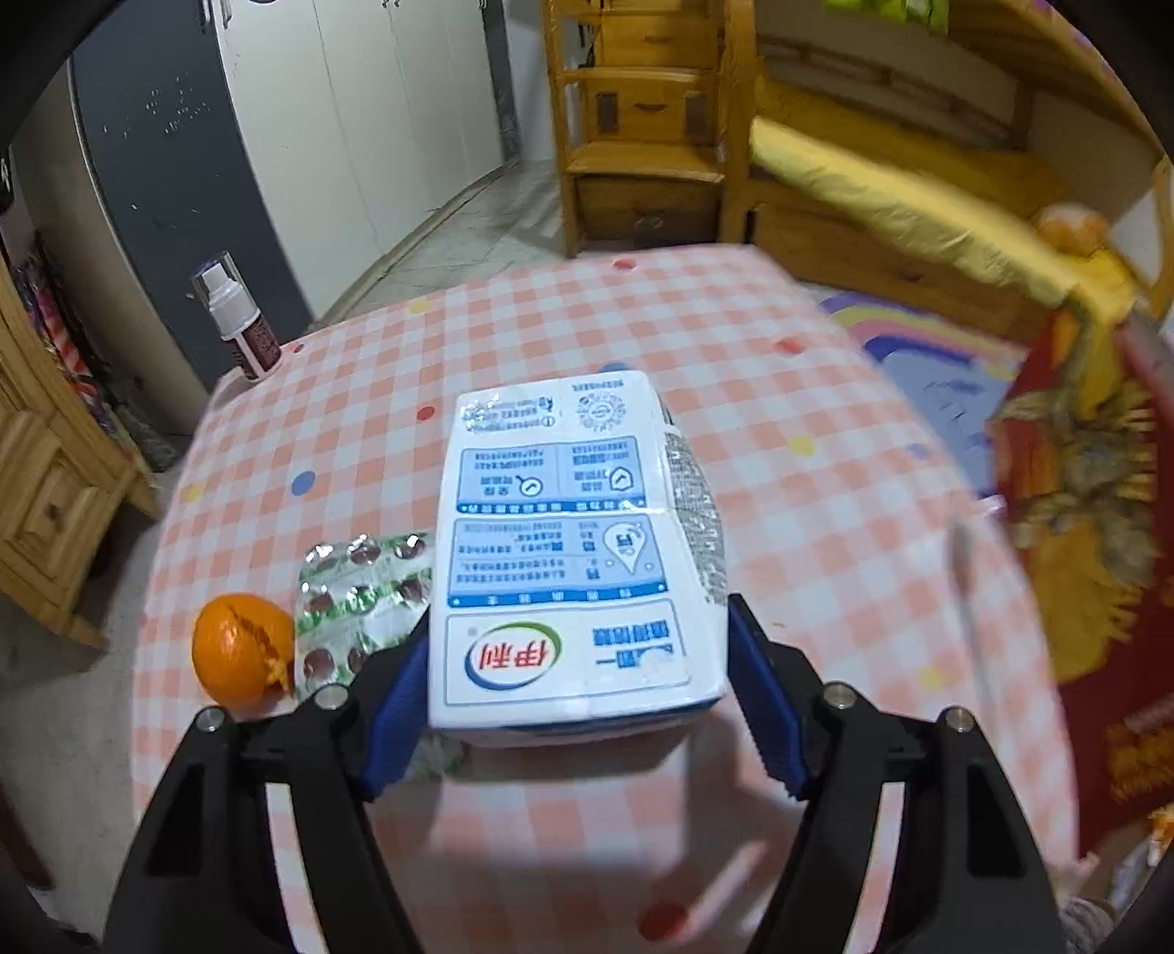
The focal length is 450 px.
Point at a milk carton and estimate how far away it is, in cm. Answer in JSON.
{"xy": [571, 558], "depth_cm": 10.9}
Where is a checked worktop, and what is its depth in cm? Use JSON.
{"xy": [733, 367], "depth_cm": 21.4}
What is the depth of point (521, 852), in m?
0.10
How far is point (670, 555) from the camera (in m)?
0.11
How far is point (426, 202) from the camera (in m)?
1.36
